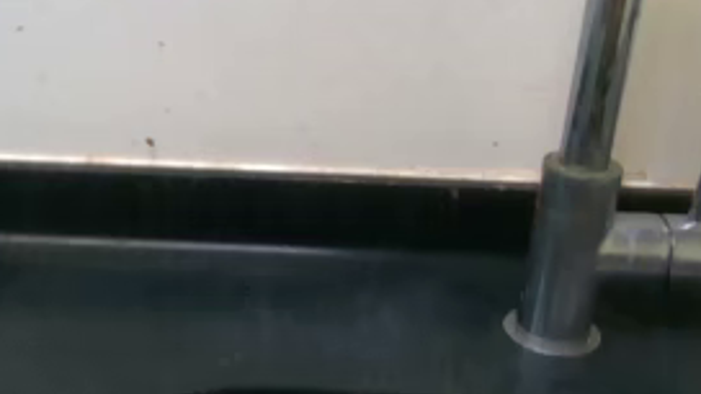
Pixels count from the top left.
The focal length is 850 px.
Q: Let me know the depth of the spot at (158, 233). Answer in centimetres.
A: About 49.8 centimeters.
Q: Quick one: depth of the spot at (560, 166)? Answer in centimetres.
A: 39.2 centimeters from the camera.
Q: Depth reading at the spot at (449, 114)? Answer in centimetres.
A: Somewhere near 48.8 centimeters.
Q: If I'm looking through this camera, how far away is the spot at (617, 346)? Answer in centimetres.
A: 42.6 centimeters.
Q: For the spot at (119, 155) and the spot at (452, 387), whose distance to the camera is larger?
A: the spot at (119, 155)
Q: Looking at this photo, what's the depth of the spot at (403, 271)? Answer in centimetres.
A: The depth is 48.4 centimeters.
